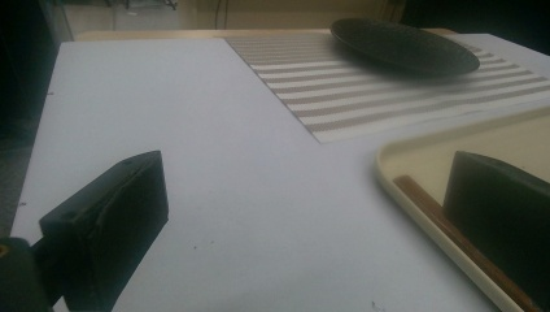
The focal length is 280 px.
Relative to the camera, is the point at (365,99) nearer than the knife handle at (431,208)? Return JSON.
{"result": false}
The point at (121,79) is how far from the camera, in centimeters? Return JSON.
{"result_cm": 26.7}
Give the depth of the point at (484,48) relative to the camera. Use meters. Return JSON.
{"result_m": 0.529}
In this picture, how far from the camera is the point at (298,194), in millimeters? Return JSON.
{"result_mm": 185}
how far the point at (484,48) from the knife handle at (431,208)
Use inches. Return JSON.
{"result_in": 20.7}
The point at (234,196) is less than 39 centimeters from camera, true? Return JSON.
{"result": true}
